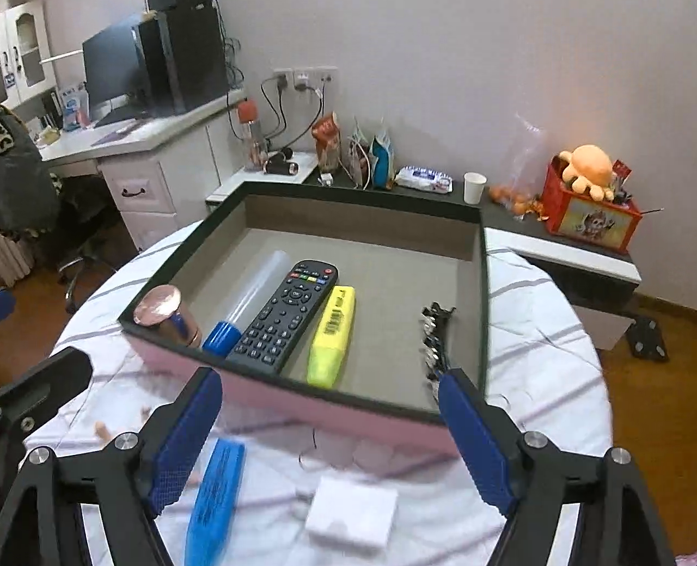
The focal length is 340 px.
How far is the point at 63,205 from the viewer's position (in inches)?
38.56

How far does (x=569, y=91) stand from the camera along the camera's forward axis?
788mm

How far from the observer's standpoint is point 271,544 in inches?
6.39

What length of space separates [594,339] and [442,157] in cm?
86.0

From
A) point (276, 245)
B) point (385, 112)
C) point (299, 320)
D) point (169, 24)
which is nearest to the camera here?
point (299, 320)

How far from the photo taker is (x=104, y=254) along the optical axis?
4.737 ft

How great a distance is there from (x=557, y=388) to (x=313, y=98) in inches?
46.10

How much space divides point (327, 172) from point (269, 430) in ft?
3.562

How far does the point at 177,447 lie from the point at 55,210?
136.9 centimetres

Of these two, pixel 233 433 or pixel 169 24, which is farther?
pixel 169 24

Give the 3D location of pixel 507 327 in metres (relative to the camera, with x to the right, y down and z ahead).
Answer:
(0.147, 0.040, 0.285)

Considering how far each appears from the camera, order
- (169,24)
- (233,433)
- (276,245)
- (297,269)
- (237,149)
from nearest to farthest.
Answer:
(233,433), (297,269), (276,245), (169,24), (237,149)

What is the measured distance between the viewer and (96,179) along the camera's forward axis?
1.151 m

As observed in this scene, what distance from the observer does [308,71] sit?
1.024 meters

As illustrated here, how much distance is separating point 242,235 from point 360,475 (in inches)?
11.94

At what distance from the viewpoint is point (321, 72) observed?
3.335 feet

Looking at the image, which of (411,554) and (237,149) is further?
(237,149)

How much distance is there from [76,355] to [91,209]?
4.992 feet

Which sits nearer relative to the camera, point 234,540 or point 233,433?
point 234,540

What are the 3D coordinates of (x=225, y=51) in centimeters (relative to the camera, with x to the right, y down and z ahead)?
(-46.6, -90.8, 102.0)

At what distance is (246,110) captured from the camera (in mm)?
1008

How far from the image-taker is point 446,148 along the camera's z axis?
3.539ft

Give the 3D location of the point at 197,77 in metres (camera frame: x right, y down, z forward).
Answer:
(-0.495, -0.695, 0.890)
